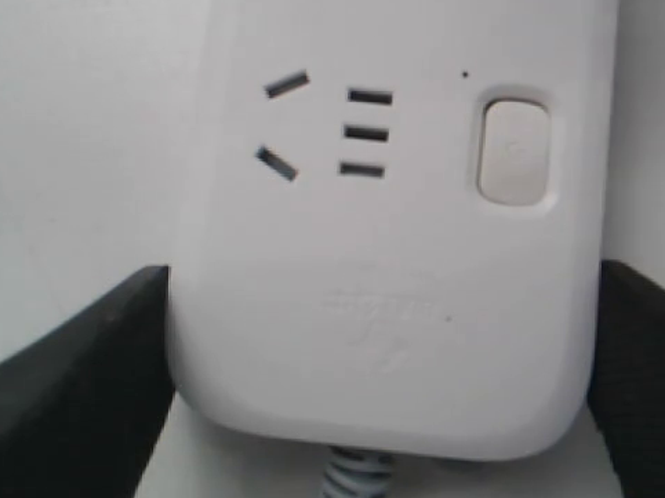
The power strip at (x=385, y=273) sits 19mm from the gripper's fingertips.
